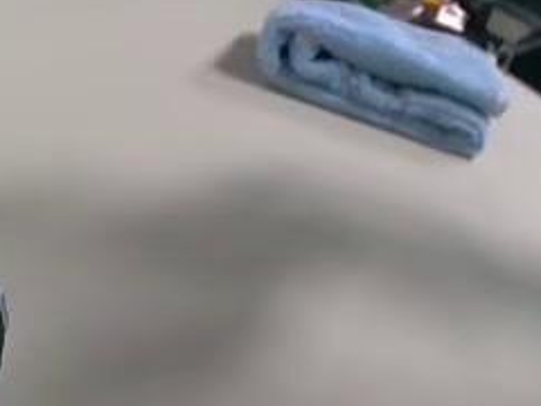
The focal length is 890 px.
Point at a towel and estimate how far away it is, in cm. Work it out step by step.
Location: (420, 82)
Endpoints: (264, 27), (499, 112)
Size in the image = sqrt((499 - 264)**2 + (112 - 27)**2) = 250 px
True size ~ 14.9 cm
Distance = focal length * true size / size in the image = 890 * 14.9 / 250 = 53.0 cm
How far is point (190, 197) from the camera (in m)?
0.362
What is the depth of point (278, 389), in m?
0.265
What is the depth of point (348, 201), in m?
0.413
